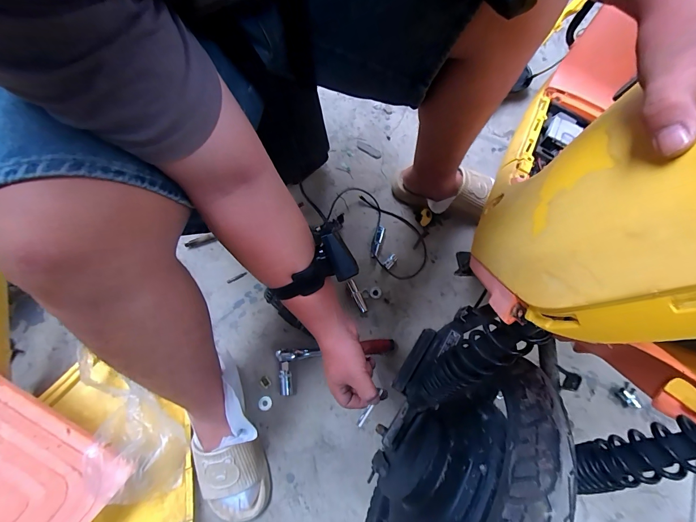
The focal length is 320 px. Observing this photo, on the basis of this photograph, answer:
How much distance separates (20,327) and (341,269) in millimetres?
764

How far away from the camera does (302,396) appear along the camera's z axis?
65.3 centimetres

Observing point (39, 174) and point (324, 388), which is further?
point (324, 388)

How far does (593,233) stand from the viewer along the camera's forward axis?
0.210 m

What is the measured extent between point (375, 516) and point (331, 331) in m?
0.330

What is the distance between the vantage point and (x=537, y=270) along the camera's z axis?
24.8 cm

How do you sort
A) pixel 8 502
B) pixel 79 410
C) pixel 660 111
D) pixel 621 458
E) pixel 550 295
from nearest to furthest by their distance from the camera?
pixel 660 111 → pixel 550 295 → pixel 621 458 → pixel 8 502 → pixel 79 410

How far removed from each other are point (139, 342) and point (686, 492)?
978 millimetres

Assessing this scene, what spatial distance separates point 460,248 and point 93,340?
692 millimetres

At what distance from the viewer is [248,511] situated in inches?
22.60

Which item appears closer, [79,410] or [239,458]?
[239,458]

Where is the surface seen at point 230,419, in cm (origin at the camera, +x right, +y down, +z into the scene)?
(-19.9, 27.0, 54.0)

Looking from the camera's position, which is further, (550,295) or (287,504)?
(287,504)

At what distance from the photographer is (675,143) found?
0.174 meters

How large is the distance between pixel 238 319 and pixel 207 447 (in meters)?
0.248

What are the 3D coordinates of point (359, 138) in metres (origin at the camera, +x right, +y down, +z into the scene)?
(0.031, -0.329, 0.849)

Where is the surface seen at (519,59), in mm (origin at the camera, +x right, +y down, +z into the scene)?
(218, -255, 402)

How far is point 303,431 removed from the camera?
2.085 feet

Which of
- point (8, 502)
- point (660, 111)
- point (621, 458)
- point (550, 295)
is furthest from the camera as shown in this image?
point (8, 502)

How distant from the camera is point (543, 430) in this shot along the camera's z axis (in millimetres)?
319

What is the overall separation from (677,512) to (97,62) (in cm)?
106.5

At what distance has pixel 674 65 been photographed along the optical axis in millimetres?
183

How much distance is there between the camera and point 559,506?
0.276 metres
